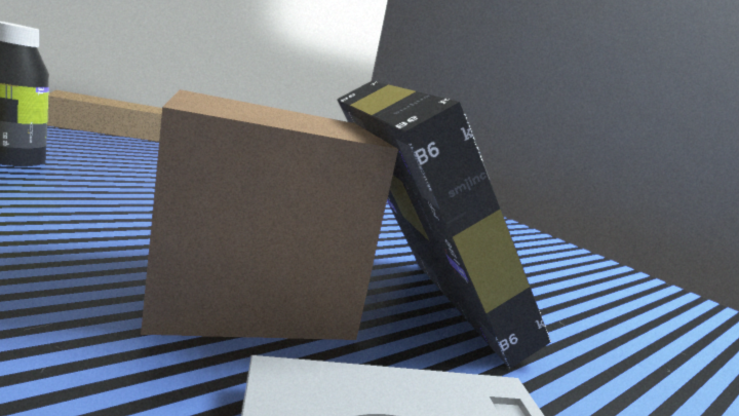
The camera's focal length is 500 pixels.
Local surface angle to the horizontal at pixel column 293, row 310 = 90°
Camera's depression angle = 14°
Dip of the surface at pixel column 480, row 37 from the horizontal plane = 90°
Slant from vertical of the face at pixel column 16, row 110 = 0°
